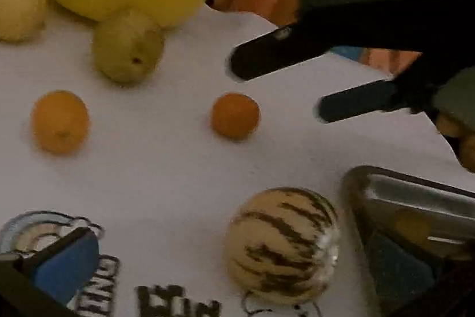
**Question:** To get to the metal tray seen at (x=412, y=196), must the striped cream melon move right or left in the picture?
**Answer:** right

**Question:** Depth check: is the metal tray seen at (x=412, y=196) closer to or farther from the camera than the striped cream melon is? Answer closer or farther.
**Answer:** farther

**Question:** is the striped cream melon too wide for a gripper opening of 7 cm? Answer yes or no.
**Answer:** no

